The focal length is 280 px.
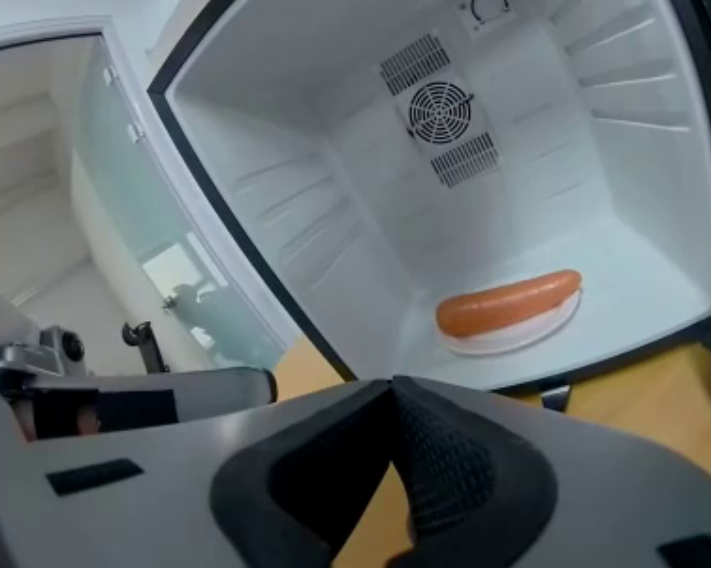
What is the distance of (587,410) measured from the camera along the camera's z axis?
215 mm

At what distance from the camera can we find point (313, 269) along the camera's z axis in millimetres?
307

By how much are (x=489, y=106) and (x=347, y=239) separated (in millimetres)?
256

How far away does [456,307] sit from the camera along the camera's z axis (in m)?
0.319

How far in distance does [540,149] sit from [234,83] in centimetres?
37.2

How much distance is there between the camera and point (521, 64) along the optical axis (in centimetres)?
24.2

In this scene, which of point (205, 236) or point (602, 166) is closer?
point (602, 166)

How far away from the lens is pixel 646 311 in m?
0.188

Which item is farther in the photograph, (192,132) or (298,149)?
(298,149)

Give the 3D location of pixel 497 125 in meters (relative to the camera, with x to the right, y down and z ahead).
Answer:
(0.178, -0.200, 0.295)

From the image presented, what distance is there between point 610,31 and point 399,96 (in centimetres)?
25.6

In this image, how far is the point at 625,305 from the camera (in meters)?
0.209

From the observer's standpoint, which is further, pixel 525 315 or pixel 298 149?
pixel 298 149

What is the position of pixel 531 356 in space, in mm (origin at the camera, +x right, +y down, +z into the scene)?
(174, 79, 254)

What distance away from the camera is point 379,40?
285 millimetres

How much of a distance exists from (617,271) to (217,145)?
0.445m

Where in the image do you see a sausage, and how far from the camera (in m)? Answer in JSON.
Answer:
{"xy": [508, 303], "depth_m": 0.285}

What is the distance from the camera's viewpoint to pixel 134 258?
1562 mm
